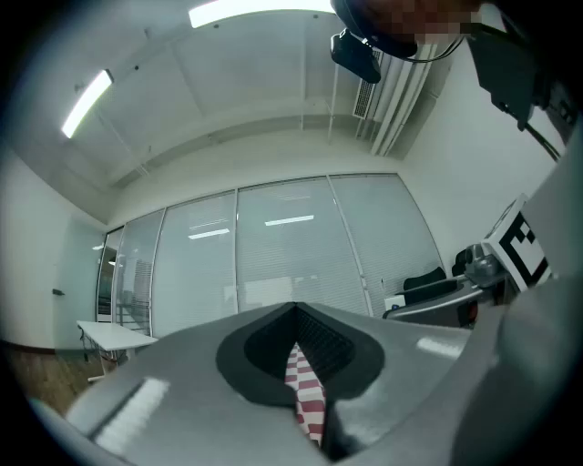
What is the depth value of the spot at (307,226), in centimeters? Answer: 124.8 centimeters from the camera.
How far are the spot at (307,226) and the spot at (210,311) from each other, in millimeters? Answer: It's about 1132 millimeters.
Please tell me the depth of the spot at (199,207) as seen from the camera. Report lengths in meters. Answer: About 1.369 meters.
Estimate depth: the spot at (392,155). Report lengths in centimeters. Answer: I'd estimate 168.1 centimeters.
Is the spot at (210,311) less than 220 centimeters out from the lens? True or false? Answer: true
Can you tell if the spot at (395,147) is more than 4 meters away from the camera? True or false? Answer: false
